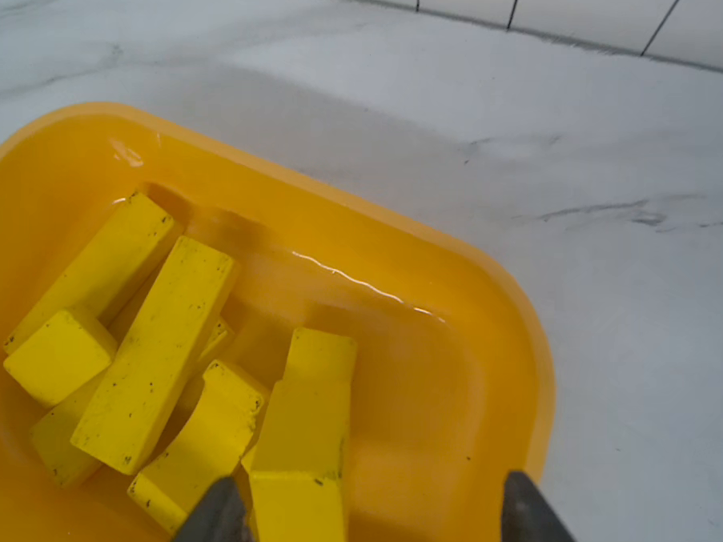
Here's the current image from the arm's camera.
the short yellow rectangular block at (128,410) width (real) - 0.03 m
